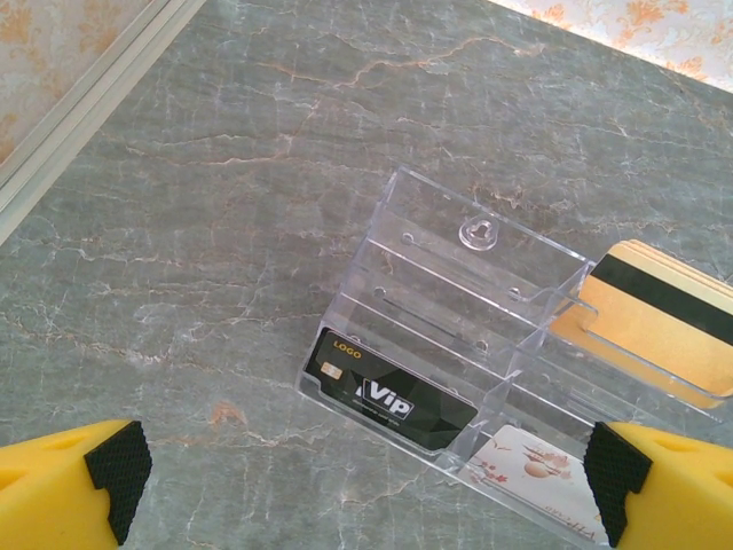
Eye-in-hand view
The approach-axis offset between the TCP and the pale card at (531, 469) is 10 centimeters.
The black card at (388, 392) is positioned to the gripper's right.
The tan-gold card at (652, 327) lies roughly 17 centimeters from the fingertips.
The horizontal and vertical correction to target the pale card at (531, 469) is 9 centimeters to the right and 12 centimeters down.
Seen from the camera, the black card at (388, 392) lies at a depth of 24 centimeters.
